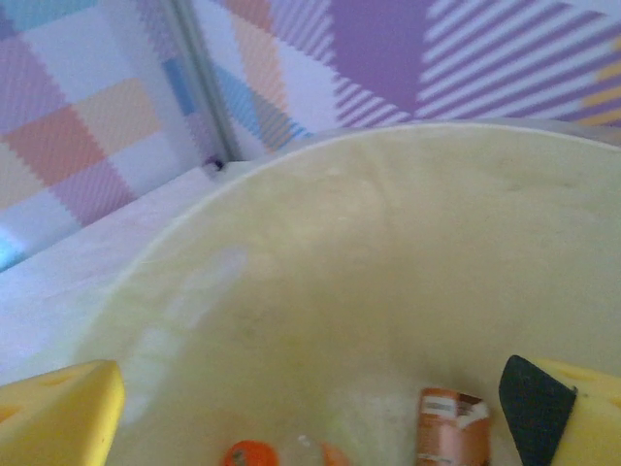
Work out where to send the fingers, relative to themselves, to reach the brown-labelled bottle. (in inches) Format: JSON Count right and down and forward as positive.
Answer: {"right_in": 4.5, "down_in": 7.7, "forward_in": 5.4}
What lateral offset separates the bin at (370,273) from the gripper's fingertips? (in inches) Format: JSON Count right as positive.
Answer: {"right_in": 1.5}
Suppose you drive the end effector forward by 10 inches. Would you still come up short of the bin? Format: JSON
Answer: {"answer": false}
